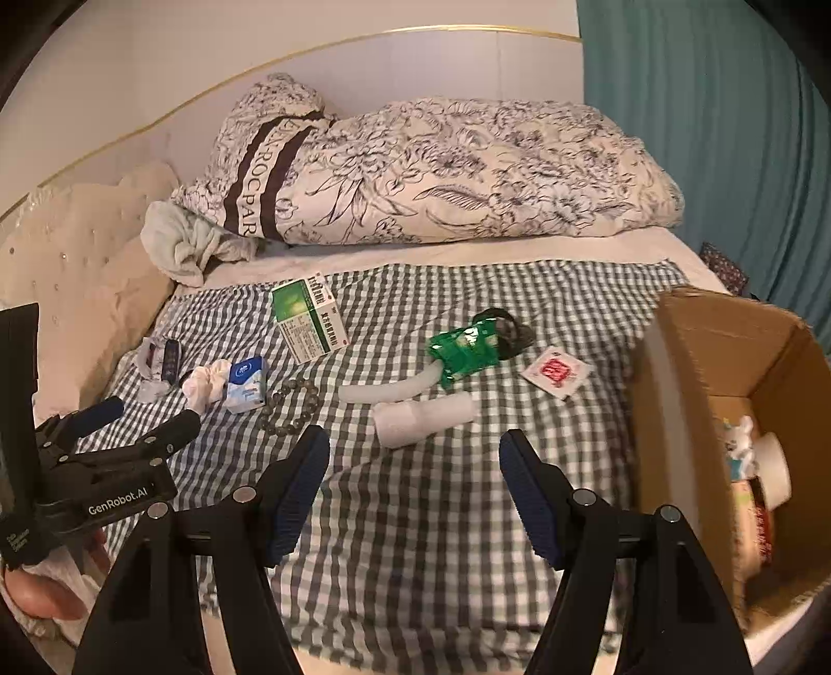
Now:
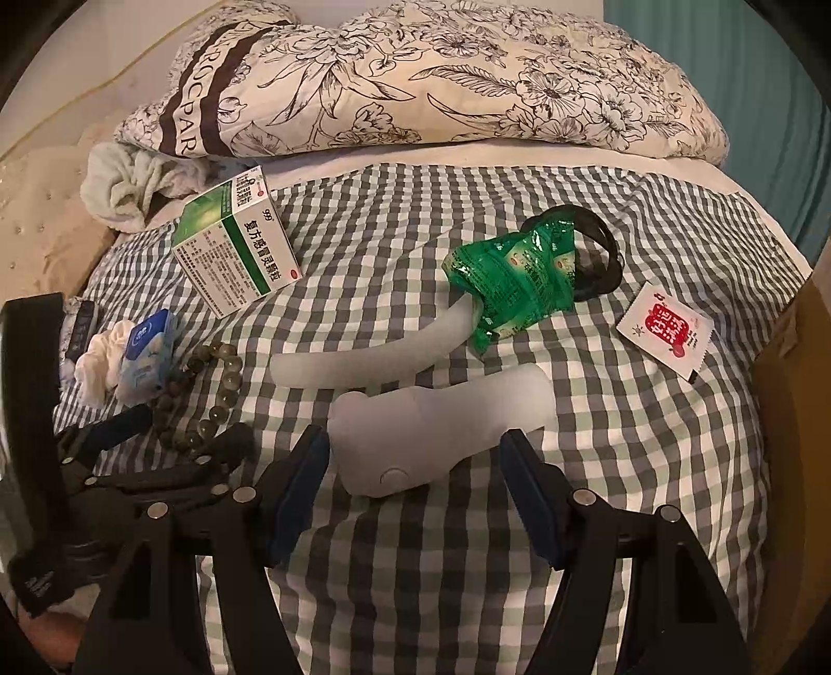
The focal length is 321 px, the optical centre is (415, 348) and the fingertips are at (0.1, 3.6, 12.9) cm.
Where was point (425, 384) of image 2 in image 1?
[416, 400]
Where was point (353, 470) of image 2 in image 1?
[384, 437]
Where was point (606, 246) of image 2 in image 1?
[515, 330]
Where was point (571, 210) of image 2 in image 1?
[493, 312]
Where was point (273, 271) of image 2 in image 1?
[333, 340]
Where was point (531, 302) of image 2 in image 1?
[470, 362]
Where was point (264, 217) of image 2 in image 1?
[332, 311]
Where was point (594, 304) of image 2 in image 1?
[512, 361]
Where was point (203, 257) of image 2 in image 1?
[295, 330]
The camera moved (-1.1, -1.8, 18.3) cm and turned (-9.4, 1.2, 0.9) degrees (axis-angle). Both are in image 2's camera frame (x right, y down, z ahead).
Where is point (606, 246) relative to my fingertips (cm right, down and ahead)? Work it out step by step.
Same point in image 1: (515, 330)
Lens distortion: too large to triangulate
Depth by eye ≈ 16.3 cm
Right of the camera ≈ 11.6 cm
Down from the camera ≈ -6.2 cm
Offset = (right, down, depth) - fingertips = (11.6, -6.2, 16.3) - (0.1, 3.6, 12.9) = (11.5, -9.8, 3.4) cm
Between the fingers? no
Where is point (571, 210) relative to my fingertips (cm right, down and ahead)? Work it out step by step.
Same point in image 1: (493, 312)
Lens distortion: too large to triangulate
Depth by eye ≈ 16.5 cm
Right of the camera ≈ 9.4 cm
Down from the camera ≈ -8.4 cm
Offset = (right, down, depth) - fingertips = (9.4, -8.4, 16.5) - (0.1, 3.6, 12.9) = (9.3, -12.0, 3.6) cm
Between the fingers? no
